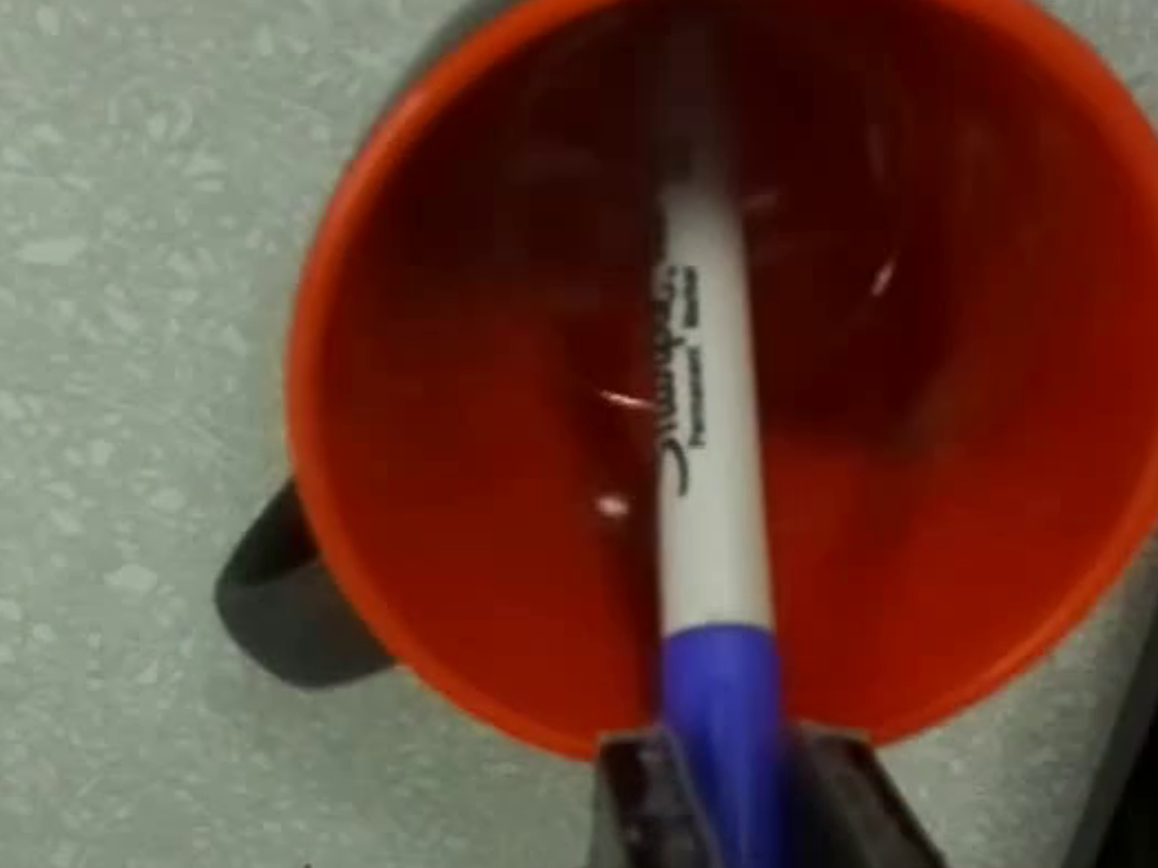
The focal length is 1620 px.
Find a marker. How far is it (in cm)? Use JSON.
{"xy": [718, 508], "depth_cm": 17.5}
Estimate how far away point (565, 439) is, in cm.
22.6
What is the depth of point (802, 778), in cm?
16.0
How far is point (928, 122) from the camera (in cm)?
20.3
